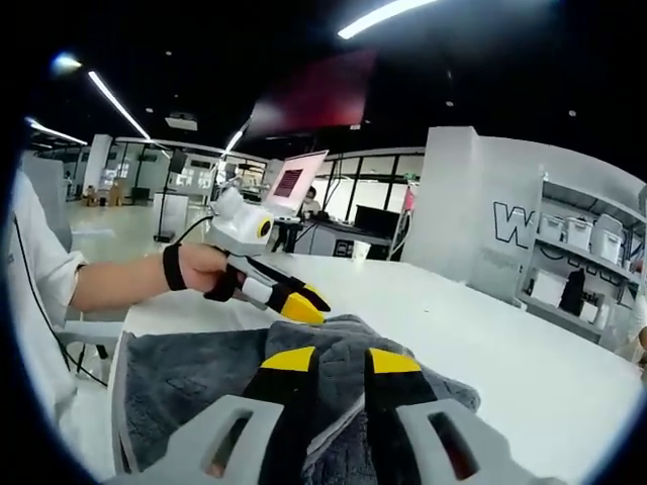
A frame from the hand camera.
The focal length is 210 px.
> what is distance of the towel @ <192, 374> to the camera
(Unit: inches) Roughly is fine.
5
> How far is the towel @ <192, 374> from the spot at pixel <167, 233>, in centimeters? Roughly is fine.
389
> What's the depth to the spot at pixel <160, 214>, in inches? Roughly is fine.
101
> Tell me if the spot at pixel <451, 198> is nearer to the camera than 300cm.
yes
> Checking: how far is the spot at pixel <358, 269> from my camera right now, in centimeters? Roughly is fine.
76
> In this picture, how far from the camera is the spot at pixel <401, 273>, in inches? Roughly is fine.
34
